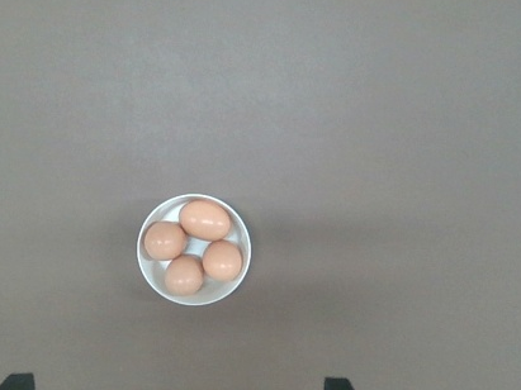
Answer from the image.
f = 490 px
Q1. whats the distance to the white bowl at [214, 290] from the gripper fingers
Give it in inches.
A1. 14.4

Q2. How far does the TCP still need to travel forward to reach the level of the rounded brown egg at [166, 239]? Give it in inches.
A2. 13.8

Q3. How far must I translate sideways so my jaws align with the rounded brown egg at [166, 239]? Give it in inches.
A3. left 1.5

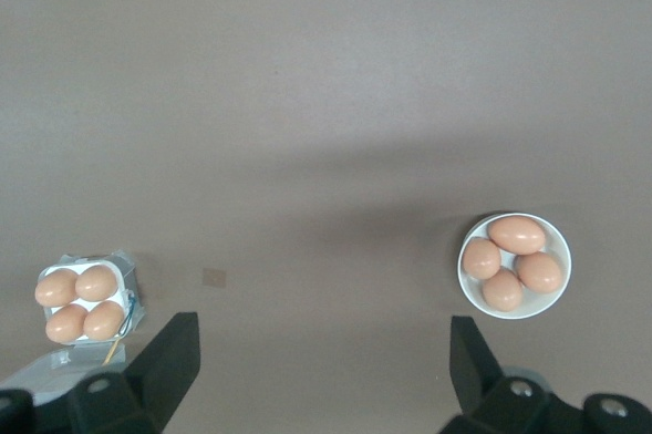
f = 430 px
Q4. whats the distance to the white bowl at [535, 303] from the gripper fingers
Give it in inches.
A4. 14.9

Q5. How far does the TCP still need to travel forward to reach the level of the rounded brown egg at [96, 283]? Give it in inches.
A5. 12.5

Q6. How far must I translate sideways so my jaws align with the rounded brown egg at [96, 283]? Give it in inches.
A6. left 11.3

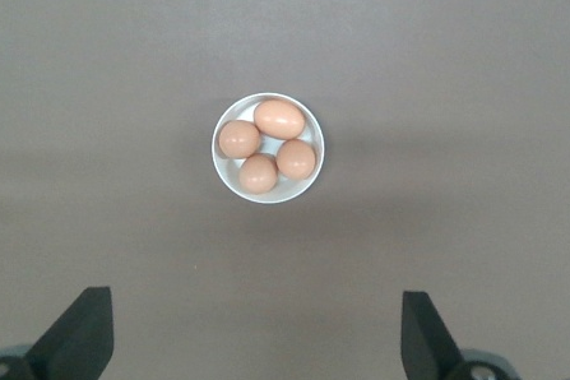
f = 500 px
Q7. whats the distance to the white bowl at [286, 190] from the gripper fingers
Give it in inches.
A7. 14.7

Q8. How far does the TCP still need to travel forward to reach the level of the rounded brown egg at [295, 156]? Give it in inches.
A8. 14.2

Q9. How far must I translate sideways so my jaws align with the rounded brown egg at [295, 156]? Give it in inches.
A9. right 0.6

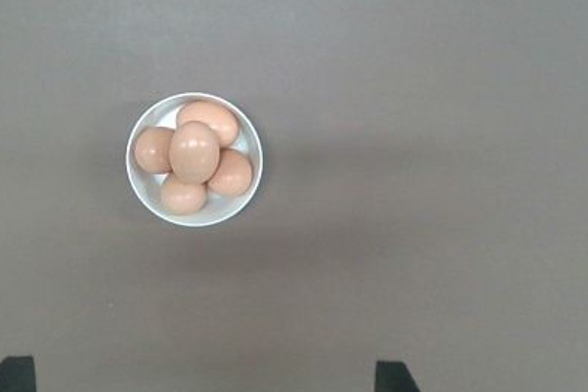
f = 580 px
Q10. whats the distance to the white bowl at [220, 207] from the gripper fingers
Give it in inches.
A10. 14.3

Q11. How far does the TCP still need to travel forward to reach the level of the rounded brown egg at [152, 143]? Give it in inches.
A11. 13.7

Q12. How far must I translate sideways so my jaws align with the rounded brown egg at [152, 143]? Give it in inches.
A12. left 2.7

